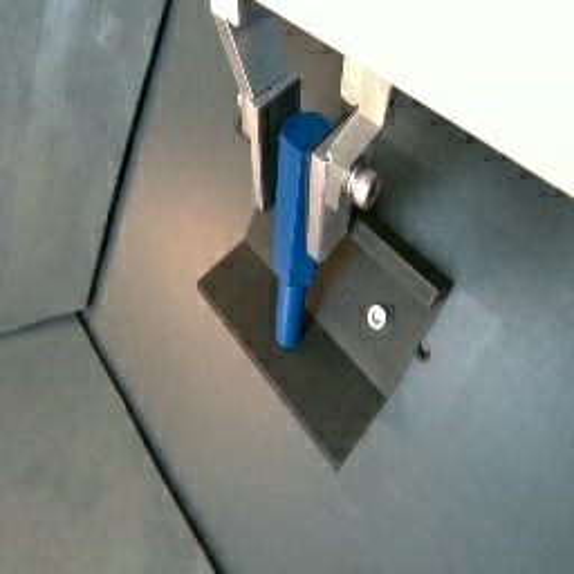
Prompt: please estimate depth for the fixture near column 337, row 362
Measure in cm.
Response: 20.0 cm.

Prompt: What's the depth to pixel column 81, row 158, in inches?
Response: 12.1 in.

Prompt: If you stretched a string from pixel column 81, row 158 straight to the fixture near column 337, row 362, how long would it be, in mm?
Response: 263 mm.

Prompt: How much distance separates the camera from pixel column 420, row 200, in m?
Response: 0.184 m.

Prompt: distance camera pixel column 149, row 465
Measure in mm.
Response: 304 mm.

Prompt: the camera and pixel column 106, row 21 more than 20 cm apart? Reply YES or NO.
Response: YES.

